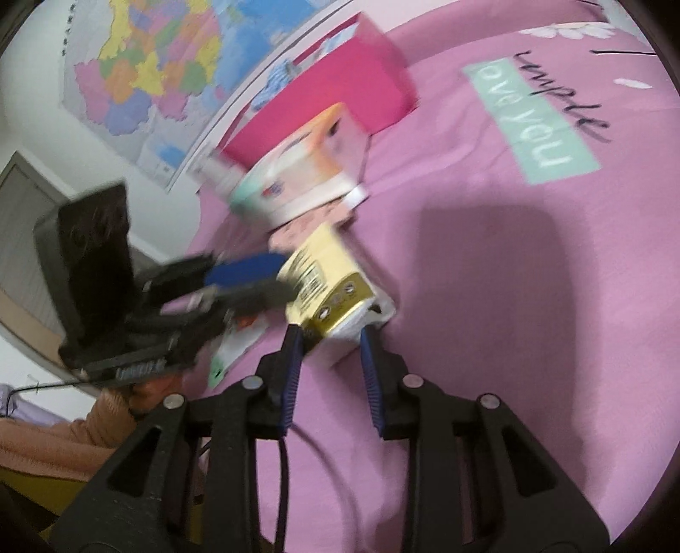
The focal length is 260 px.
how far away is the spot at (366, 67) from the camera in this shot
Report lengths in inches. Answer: 6.7in
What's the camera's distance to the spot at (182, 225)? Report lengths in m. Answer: 0.971m
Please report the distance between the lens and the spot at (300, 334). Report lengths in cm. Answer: 10.7cm
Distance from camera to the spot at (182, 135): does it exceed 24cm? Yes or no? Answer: yes
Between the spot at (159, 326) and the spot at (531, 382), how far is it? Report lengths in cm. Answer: 16.4cm
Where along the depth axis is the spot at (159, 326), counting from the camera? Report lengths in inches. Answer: 4.4in
